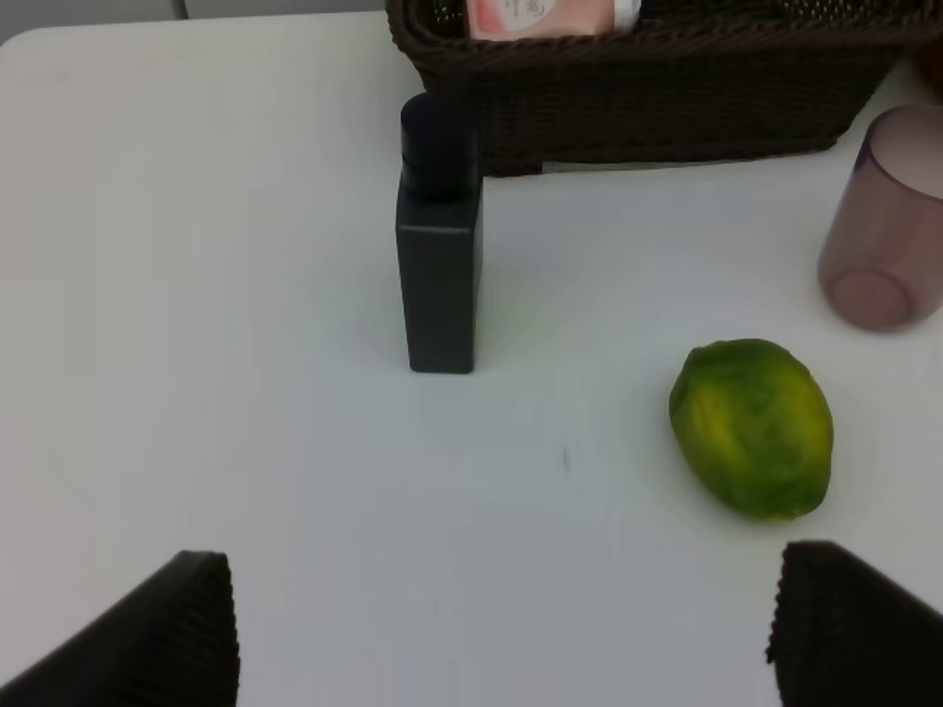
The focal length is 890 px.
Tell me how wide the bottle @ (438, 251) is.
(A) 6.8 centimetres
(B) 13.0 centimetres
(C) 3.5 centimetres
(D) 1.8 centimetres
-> (C)
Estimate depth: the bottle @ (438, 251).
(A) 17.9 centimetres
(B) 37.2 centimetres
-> (B)
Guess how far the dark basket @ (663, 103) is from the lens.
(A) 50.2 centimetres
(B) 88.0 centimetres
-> (A)
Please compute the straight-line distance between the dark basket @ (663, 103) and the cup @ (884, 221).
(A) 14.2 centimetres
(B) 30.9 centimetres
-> (A)
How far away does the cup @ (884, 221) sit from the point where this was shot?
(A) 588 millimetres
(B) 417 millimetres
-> (B)
